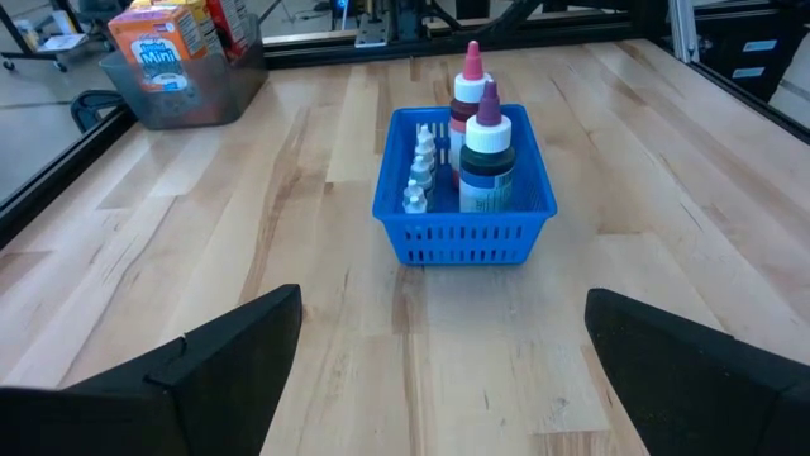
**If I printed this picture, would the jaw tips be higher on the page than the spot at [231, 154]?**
No.

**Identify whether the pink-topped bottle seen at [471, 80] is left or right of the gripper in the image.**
Measured against the claw, the pink-topped bottle seen at [471, 80] lies right.

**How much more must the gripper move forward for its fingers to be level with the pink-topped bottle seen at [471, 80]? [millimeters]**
Measured along the approach axis, the fingertips are short of the pink-topped bottle seen at [471, 80] by 222 mm.

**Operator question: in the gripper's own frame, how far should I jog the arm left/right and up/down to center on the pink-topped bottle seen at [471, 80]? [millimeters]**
To center the pink-topped bottle seen at [471, 80] on the tool axis, the gripper moves 35 mm right and 57 mm up.

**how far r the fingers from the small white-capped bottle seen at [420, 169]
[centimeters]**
The Euclidean distance from the gripper fingertips to the small white-capped bottle seen at [420, 169] is 21.7 cm.

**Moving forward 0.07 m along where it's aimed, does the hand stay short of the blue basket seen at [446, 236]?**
Yes

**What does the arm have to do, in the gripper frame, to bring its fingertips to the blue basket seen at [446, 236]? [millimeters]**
In the end effector's own frame, reaching the blue basket seen at [446, 236] takes a move of 14 mm right, 38 mm down and 153 mm forward.

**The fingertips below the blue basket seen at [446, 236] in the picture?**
Yes.

